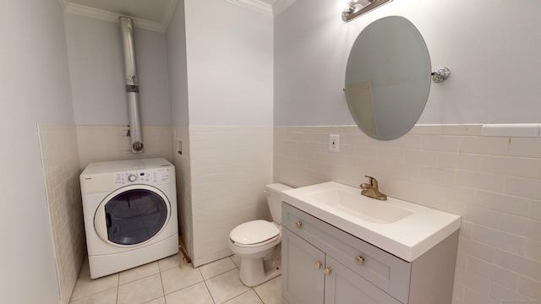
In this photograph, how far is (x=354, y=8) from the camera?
1384mm

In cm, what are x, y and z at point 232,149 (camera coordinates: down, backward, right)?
(-2, -210, -37)

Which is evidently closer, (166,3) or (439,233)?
(439,233)

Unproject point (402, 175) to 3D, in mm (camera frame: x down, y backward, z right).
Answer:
(133, -1240, 760)

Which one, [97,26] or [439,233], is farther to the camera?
[97,26]

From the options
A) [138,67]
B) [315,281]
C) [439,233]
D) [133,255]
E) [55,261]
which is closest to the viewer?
[439,233]

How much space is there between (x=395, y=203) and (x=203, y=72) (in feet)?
5.76

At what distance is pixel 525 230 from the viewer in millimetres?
857

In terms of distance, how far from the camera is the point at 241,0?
197cm

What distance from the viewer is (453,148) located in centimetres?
103

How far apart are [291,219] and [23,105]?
1.67 m

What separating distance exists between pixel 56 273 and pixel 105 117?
1.57 m

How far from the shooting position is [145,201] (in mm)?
2000

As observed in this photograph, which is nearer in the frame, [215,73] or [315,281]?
[315,281]

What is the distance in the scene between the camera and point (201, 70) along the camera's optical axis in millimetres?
1875

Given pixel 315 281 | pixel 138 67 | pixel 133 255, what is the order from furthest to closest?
pixel 138 67 → pixel 133 255 → pixel 315 281

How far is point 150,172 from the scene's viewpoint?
197 cm

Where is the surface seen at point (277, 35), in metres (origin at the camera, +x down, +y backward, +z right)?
(-1.17, -2.16, 0.07)

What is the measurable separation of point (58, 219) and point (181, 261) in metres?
1.02

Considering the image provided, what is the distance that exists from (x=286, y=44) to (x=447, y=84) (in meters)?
1.42

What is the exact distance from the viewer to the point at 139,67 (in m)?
2.52

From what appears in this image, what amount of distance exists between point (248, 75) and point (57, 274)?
6.94 feet

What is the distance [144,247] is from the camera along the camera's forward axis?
203cm
